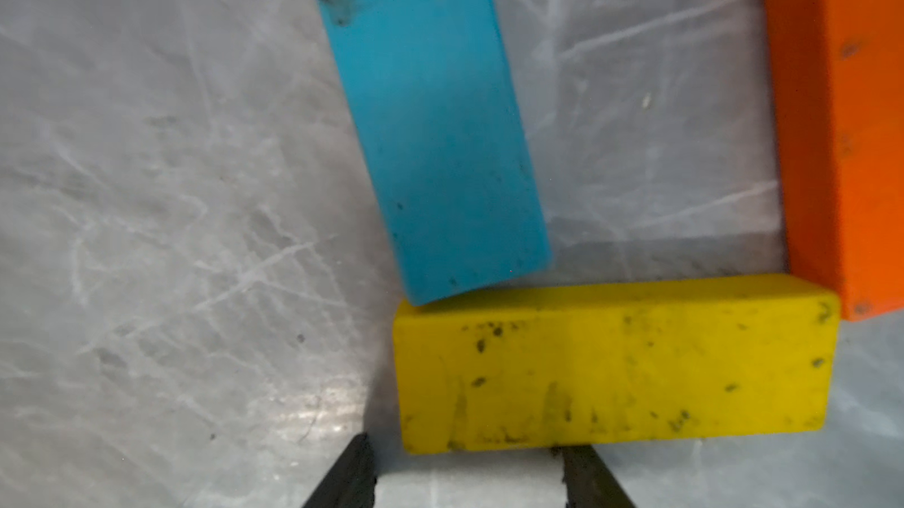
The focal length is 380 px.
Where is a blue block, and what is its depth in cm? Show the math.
Location: (427, 100)
Endpoints: (350, 108), (508, 62)
Size in the image = sqrt((508 - 350)**2 + (108 - 62)**2) = 165 px
Physical size ~ 2.9 cm
Distance = focal length * physical size / size in the image = 380 * 2.9 / 165 = 6.7 cm
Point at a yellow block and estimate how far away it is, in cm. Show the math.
Location: (616, 366)
Endpoints: (396, 375), (835, 350)
Size in the image = sqrt((835 - 396)**2 + (375 - 350)**2) = 440 px
Physical size ~ 9.1 cm
Distance = focal length * physical size / size in the image = 380 * 9.1 / 440 = 7.9 cm
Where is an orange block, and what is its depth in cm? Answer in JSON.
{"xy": [879, 100], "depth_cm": 7.1}
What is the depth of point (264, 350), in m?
0.09
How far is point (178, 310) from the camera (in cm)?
9.0
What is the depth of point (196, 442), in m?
0.10
